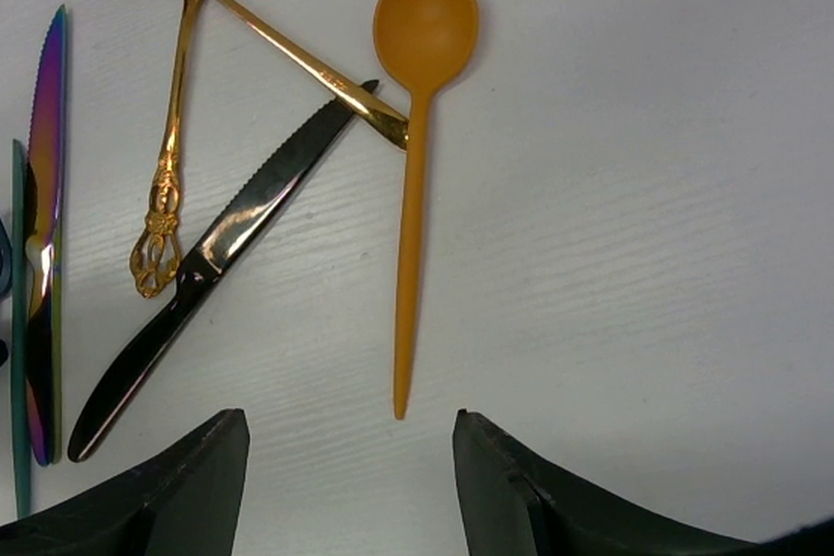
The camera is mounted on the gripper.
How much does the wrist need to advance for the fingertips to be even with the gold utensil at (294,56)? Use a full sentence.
Depth-wise, along the approach, the gold utensil at (294,56) lies in front of the fingers by 0.169 metres.
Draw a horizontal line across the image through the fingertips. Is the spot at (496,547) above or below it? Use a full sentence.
The spot at (496,547) appears below the fingertips in the image.
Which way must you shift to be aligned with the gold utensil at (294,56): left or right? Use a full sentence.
To grasp the gold utensil at (294,56), the jaws have to slide left.
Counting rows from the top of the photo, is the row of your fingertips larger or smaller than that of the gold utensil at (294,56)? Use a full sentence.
The row number is larger for the fingertips.
